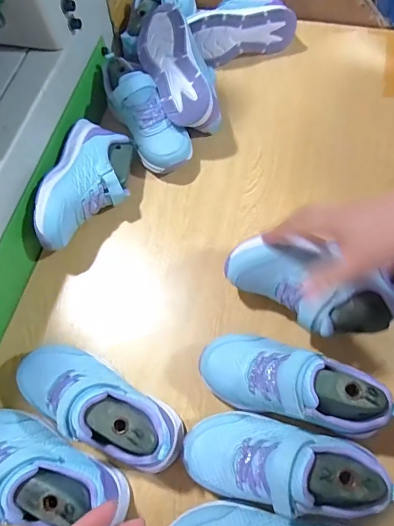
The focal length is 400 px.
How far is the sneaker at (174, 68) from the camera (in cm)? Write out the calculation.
Edges: (149, 13), (211, 133)
Real size across the view ≈ 19.3 cm
Apparent size = √((211 − 149)² + (133 − 13)²) = 135 px
Distance from the camera = focal length × real size / apparent size = 400 × 19.3 / 135 = 57.2 cm
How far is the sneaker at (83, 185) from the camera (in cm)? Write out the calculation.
Edges: (116, 132), (48, 250)
Real size across the view ≈ 17.5 cm
Apparent size = √((116 − 48)² + (250 − 132)²) = 136 px
Distance from the camera = focal length × real size / apparent size = 400 × 17.5 / 136 = 51.5 cm
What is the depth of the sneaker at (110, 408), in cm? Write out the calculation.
Edges: (23, 357), (175, 459)
Real size across the view ≈ 18.5 cm
Apparent size = √((175 − 23)² + (459 − 357)²) = 183 px
Distance from the camera = focal length × real size / apparent size = 400 × 18.5 / 183 = 40.4 cm
